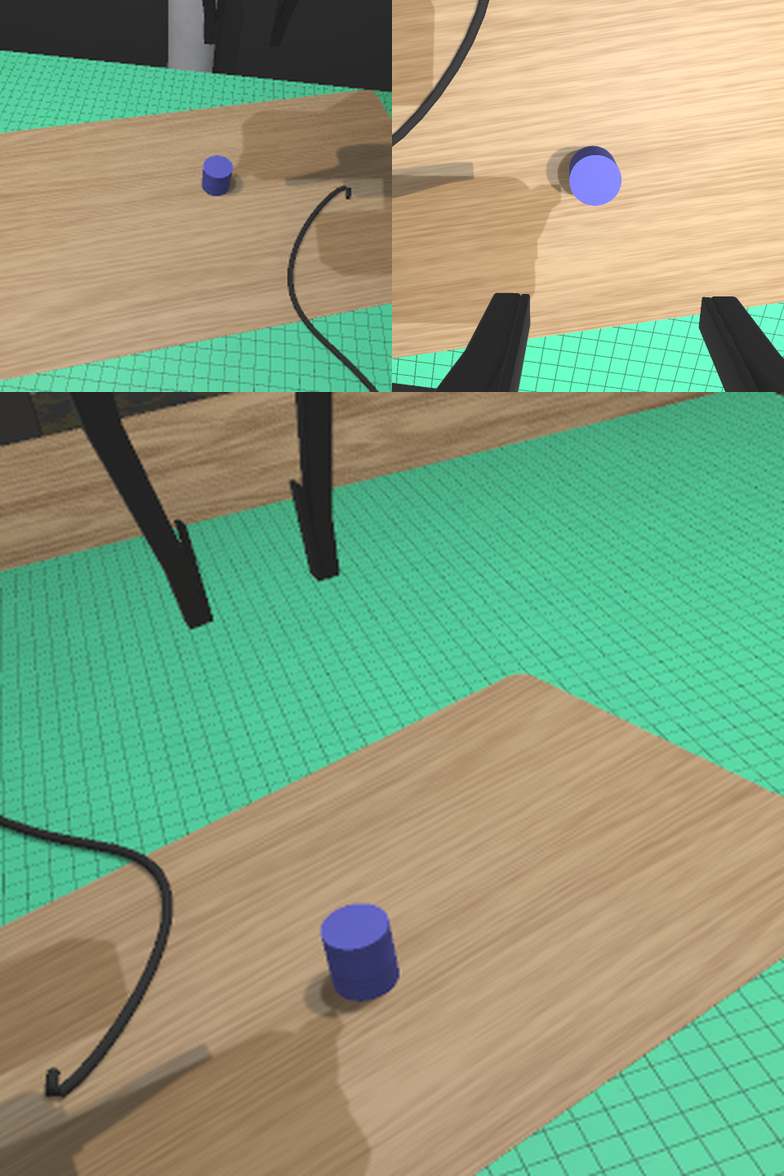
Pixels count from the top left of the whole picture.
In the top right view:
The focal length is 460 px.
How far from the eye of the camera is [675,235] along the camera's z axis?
0.333m

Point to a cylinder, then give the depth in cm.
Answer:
[594, 175], 28.4 cm

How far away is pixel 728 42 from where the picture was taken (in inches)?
11.71

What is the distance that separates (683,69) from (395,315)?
0.273 metres

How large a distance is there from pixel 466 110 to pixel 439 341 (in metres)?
0.178

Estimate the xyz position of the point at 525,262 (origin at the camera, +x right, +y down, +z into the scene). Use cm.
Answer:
(-4.6, 4.9, 33.4)

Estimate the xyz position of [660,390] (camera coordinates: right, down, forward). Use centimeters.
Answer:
(5.9, 15.8, 37.1)

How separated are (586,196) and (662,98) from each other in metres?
0.085

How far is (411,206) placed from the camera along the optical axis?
31.8 centimetres

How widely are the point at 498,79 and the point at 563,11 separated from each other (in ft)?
0.198

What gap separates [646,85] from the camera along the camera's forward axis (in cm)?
30.3

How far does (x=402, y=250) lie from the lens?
1.073 feet

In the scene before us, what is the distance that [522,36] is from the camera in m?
0.291

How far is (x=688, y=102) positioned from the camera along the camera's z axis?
0.307 metres

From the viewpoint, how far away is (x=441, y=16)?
28.5 cm
